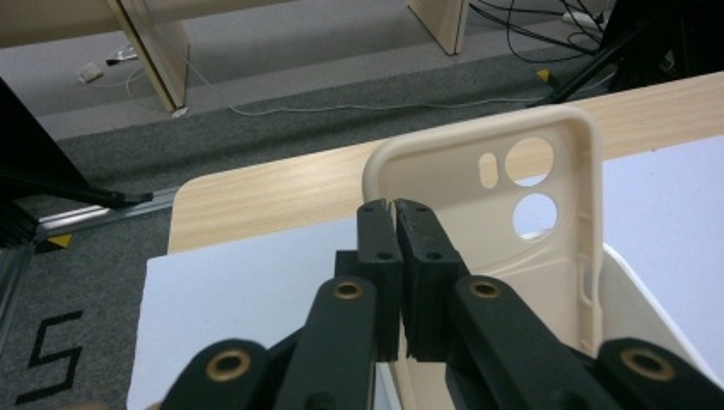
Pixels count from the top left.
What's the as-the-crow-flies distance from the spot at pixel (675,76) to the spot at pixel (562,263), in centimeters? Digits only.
140.5
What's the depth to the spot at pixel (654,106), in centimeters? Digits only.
36.1
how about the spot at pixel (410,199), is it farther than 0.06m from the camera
yep
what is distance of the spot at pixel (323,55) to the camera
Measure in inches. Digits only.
62.7
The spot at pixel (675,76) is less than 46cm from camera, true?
nope
